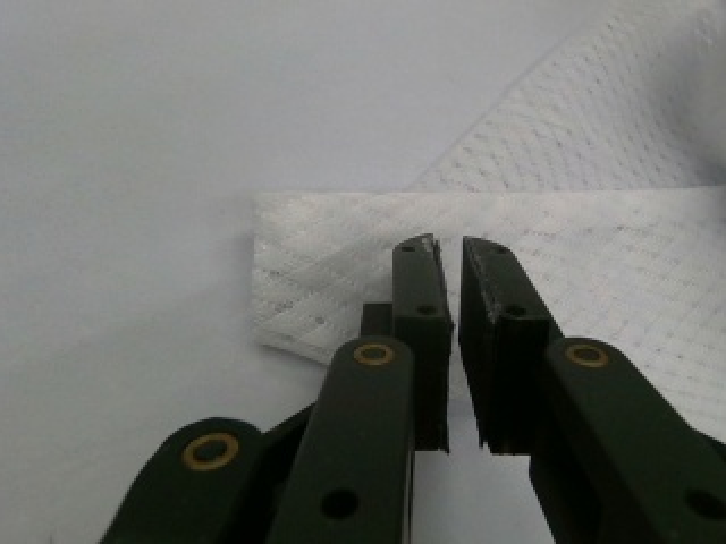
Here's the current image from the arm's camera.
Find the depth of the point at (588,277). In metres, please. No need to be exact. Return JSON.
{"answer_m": 0.13}

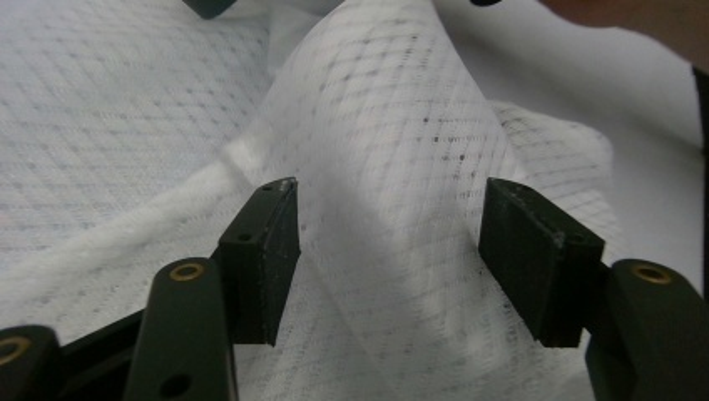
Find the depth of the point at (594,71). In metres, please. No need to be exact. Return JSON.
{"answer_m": 0.23}

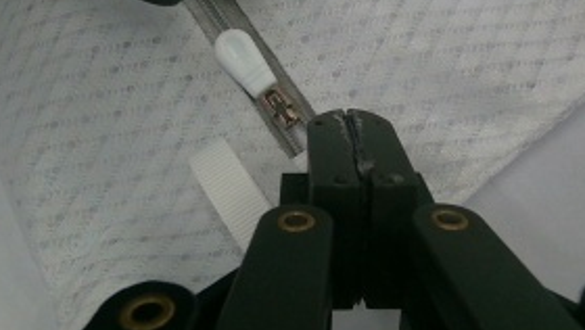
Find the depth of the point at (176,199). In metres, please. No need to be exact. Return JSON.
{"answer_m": 0.12}

